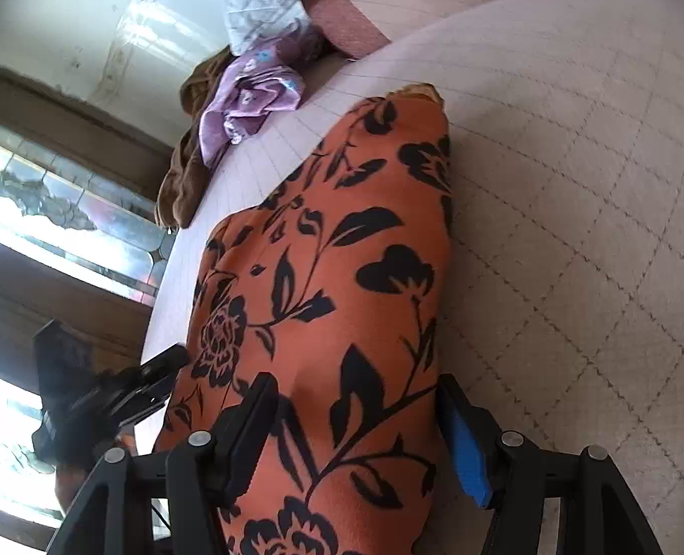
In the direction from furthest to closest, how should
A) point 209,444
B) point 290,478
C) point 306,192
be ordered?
point 306,192
point 290,478
point 209,444

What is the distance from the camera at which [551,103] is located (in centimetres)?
13.2

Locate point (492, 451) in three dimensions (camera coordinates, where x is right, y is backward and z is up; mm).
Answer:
(40, -66, -46)

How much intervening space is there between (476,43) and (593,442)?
297 mm

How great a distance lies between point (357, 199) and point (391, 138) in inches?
1.59

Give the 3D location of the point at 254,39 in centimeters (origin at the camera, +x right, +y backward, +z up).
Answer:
(-13.4, -35.6, 36.2)

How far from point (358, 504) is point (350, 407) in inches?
1.33

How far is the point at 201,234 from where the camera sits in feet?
1.63

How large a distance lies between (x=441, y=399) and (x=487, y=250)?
0.248 feet

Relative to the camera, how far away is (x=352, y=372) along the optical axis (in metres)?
0.10

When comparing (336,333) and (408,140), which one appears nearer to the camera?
(336,333)

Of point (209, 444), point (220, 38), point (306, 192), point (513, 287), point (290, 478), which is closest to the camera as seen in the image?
point (209, 444)

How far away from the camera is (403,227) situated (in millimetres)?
115

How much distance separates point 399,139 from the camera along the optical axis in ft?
0.45

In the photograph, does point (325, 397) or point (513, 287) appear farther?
point (513, 287)

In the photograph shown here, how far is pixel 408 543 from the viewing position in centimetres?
7.7

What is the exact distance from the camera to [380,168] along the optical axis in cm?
13.2

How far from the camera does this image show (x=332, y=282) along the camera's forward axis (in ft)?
0.37

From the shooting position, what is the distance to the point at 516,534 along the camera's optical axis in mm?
38

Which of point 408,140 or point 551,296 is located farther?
point 408,140

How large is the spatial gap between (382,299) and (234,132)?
0.47m

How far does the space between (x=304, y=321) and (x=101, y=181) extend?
1067 millimetres

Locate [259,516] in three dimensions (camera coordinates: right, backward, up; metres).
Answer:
(-0.036, -0.099, -0.099)
